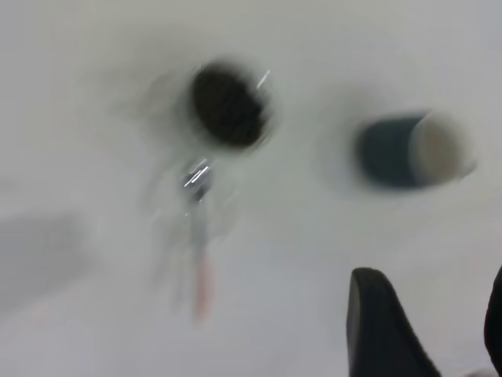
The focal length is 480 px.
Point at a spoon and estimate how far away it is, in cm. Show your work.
Pixel: (198, 180)
Edge pixels: (196, 316), (197, 162)
Span in the image = √((197 - 196)² + (316 - 162)²) = 154 px
Physical span ≈ 14.9 cm
Depth = focal length · physical span / span in the image = 480 · 14.9 / 154 = 46.4 cm
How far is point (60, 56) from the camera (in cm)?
42.3
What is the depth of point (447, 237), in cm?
61.9
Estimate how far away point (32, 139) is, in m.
0.408
